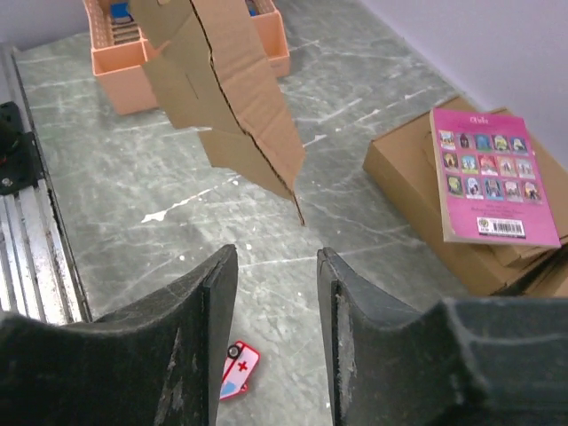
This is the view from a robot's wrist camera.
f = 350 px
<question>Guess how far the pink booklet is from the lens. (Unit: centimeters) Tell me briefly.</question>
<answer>I'd estimate 41.6 centimeters.</answer>
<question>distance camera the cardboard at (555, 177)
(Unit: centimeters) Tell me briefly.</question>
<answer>Its depth is about 44.5 centimeters.</answer>
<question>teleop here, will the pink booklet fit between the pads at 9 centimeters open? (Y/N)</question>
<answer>N</answer>
